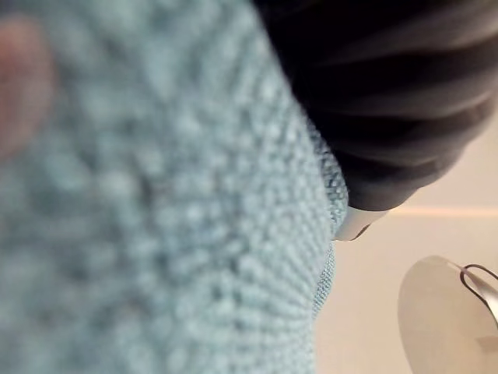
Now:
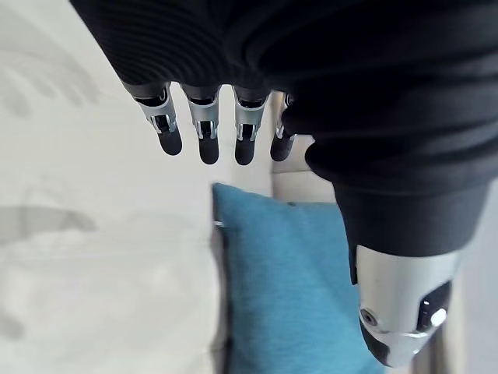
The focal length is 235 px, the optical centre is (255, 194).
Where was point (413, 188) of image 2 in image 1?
on the gripper
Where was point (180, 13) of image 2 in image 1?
moved
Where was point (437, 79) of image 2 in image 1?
on the gripper
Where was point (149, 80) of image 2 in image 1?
moved
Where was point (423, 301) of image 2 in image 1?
moved
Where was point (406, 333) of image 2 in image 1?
moved
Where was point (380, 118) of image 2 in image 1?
on the gripper
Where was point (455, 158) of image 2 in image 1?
moved
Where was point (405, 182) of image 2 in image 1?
on the gripper
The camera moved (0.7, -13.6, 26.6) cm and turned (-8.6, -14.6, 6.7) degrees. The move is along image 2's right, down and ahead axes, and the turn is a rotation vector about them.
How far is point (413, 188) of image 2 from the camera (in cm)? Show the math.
Match in image 1: it moves with the camera, so can't triangulate
Depth ≈ 5.1 cm
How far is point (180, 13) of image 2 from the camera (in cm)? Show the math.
Match in image 1: it moved, so can't triangulate
Depth ≈ 5.6 cm
